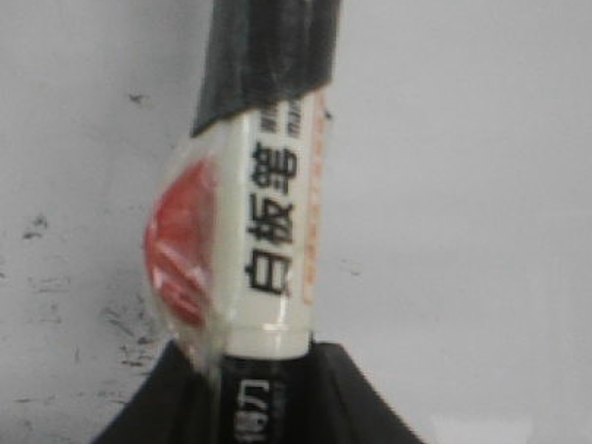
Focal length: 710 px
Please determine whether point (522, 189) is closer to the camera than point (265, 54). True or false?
False

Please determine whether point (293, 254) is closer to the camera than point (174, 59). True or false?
True

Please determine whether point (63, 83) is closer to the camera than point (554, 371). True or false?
True

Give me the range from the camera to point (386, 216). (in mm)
It's 179 mm away.

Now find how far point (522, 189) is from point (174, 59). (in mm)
Roughly 89 mm.

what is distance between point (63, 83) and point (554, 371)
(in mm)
approx 147 mm

